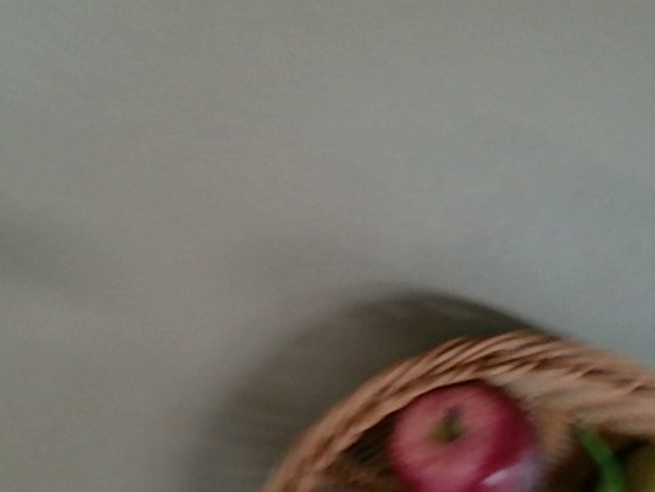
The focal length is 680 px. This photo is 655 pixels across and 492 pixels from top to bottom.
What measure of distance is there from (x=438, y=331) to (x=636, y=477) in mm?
132

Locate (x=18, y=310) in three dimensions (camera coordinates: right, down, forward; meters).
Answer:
(-0.153, 0.032, 0.328)

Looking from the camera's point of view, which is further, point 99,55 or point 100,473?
point 100,473

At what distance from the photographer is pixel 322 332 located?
0.36 m

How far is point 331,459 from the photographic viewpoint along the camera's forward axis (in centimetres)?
31.0

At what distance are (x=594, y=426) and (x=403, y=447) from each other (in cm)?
11.6

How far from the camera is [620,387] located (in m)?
0.33

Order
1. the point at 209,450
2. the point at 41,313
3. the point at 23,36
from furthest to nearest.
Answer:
the point at 209,450, the point at 41,313, the point at 23,36

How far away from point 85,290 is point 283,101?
0.443 feet

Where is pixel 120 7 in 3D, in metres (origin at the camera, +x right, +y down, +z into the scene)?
(-0.094, -0.107, 0.315)

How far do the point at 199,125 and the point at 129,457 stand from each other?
7.01 inches

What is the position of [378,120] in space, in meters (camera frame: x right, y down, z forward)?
(0.025, -0.061, 0.346)

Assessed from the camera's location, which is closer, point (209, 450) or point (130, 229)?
point (130, 229)

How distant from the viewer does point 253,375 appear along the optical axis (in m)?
0.36

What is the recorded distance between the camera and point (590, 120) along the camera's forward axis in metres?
0.37

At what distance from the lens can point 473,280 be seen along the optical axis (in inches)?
14.64

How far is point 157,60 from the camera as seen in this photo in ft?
1.05

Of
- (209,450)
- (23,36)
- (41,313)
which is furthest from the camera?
(209,450)

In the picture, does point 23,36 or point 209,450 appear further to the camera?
point 209,450

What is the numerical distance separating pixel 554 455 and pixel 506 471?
79mm

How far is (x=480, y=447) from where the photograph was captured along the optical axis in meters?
0.31

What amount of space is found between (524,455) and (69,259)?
0.24m

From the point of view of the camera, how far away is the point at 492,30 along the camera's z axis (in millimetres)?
350
